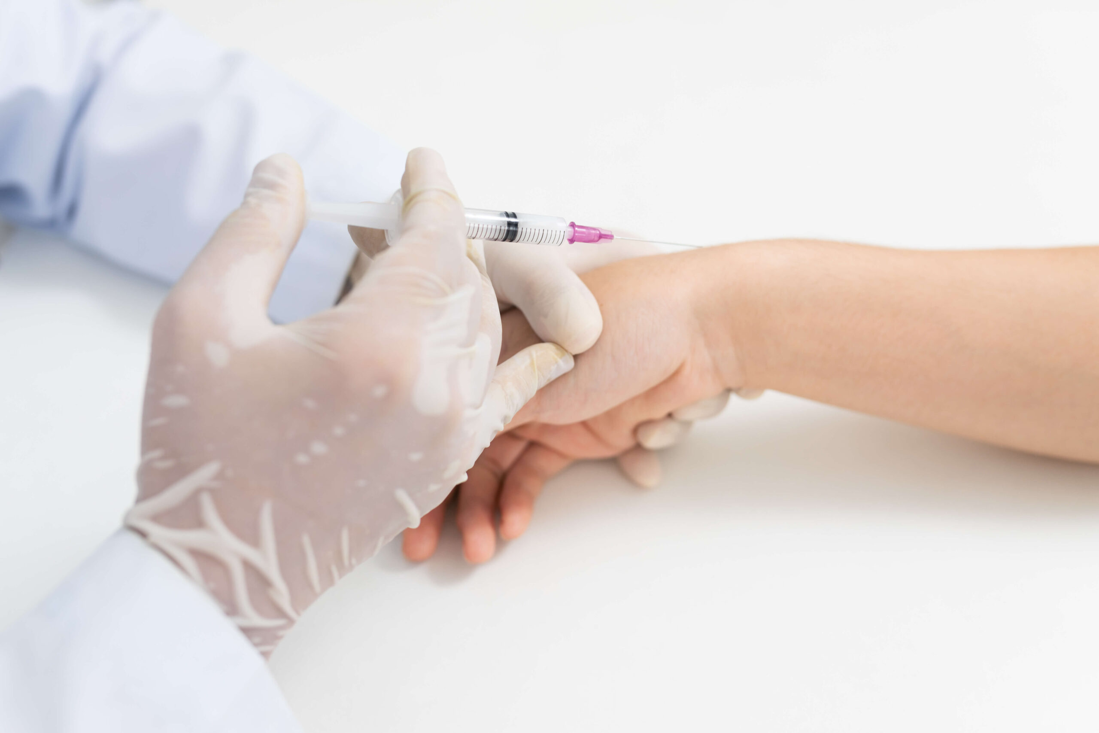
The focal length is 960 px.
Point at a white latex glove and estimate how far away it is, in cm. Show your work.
Position in the image: (319, 400)
Edge pixels: (187, 572), (459, 202)
Size in the image = √((459 − 187)² + (572 − 202)²) = 459 px
Physical size ≈ 13.3 cm
Depth = focal length × physical size ÷ size in the image = 960 × 13.3 ÷ 459 = 27.8 cm
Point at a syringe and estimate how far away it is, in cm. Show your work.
Position in the image: (474, 222)
Edge pixels: (309, 209), (695, 245)
Size in the image = √((695 − 309)² + (245 − 209)²) = 388 px
Physical size ≈ 14.1 cm
Depth = focal length × physical size ÷ size in the image = 960 × 14.1 ÷ 388 = 34.9 cm
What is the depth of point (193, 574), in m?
0.28
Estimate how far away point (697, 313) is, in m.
0.43
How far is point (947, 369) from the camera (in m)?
0.41
